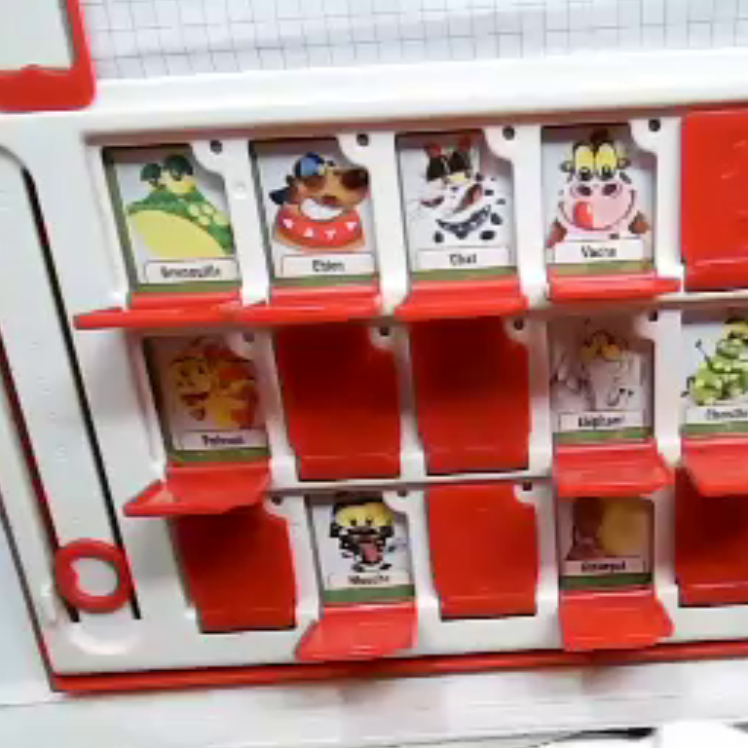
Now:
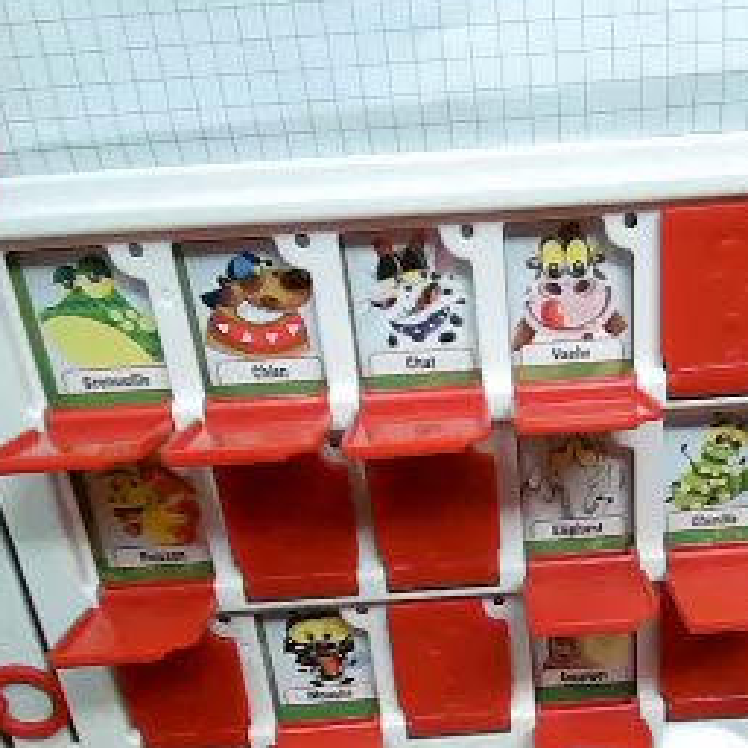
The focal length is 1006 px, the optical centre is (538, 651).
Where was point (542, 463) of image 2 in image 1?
[570, 356]
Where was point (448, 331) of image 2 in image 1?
[488, 229]
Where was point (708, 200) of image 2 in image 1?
[723, 105]
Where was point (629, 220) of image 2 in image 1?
[653, 125]
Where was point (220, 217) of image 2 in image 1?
[293, 115]
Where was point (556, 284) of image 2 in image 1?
[586, 187]
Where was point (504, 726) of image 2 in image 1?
[529, 608]
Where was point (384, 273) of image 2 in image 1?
[433, 174]
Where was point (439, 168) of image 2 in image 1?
[486, 74]
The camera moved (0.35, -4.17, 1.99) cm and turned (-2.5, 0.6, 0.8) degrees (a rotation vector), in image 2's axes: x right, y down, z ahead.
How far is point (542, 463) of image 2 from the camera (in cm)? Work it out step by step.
Same point in image 1: (570, 356)
Lens distortion: small
With the camera's turn undone = (570, 356) rotated by (2.5, -0.6, -0.8) degrees = (555, 307)
Shift in y = 307 − 463 = -156 px
Pixels from centre = 307 − 651 = -344 px
Depth = (focal length × move down − pixels from centre × move ahead) ÷ shift = (1006 × (-4.17) − (-344) × 1.99) ÷ (-156) = (-4195.02 − (-684.56)) ÷ (-156) = -3510.46 ÷ (-156) = 22.5 cm
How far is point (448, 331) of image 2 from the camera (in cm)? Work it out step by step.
Same point in image 1: (488, 229)
Lens distortion: small
With the camera's turn undone = (488, 229) rotated by (2.5, -0.6, -0.8) degrees = (470, 177)
Shift in y = 177 − 331 = -154 px
Pixels from centre = 177 − 651 = -474 px
Depth = (focal length × move down − pixels from centre × move ahead) ÷ shift = (1006 × (-4.17) − (-474) × 1.99) ÷ (-154) = (-4195.02 − (-943.26)) ÷ (-154) = -3251.76 ÷ (-154) = 21.1 cm
